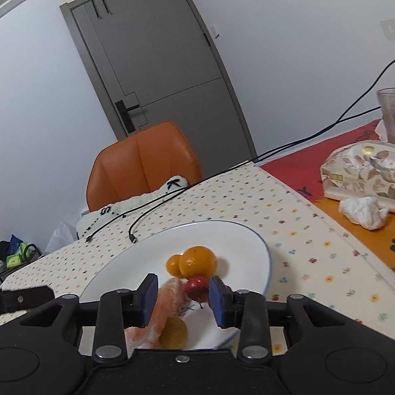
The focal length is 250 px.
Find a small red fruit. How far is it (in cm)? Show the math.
Pixel: (197, 288)
Endpoints: (195, 301), (198, 277)
Apparent span = √((198 − 195)² + (301 − 277)²) = 24 px
Physical span ≈ 2.3 cm
Depth = focal length × physical span ÷ apparent span = 250 × 2.3 ÷ 24 = 24.0 cm
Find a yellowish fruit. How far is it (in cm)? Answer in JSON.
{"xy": [174, 332], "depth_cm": 18.5}
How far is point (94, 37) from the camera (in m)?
1.298
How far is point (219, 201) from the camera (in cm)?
43.1
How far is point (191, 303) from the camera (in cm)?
23.4
